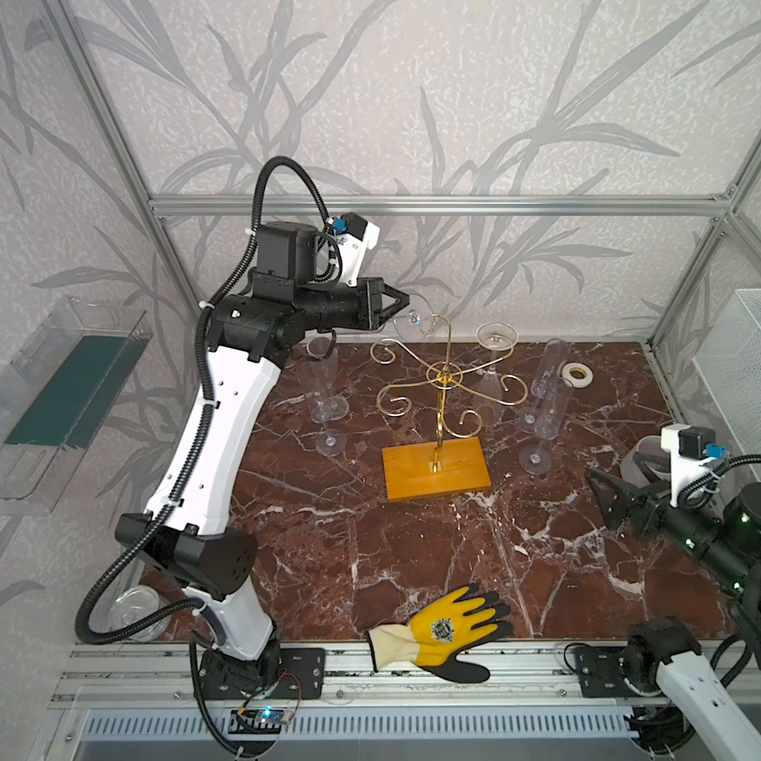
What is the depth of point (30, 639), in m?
0.699
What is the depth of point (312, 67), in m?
0.797
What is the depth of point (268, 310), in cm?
48.1
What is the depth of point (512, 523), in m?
0.920
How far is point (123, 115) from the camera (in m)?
0.842
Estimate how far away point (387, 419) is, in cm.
108.3
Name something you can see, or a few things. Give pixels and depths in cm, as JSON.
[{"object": "clear wine glass", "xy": [547, 388], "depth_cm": 100.1}, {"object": "clear wine glass", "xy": [534, 458], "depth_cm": 100.1}, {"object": "yellow black work glove", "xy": [469, 617], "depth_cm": 79.5}, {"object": "white tape roll", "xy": [583, 383], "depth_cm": 115.2}, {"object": "yellow wooden rack base", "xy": [422, 468], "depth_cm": 98.2}]
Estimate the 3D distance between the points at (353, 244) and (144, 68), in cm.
54.7
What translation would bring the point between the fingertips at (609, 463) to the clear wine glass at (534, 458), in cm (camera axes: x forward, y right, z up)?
35.5, -1.1, -5.3
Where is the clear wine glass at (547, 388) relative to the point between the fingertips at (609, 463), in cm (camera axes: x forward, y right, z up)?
35.5, 1.6, 9.8
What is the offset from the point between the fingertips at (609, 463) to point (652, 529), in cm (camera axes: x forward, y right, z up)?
-7.9, 1.9, -6.7
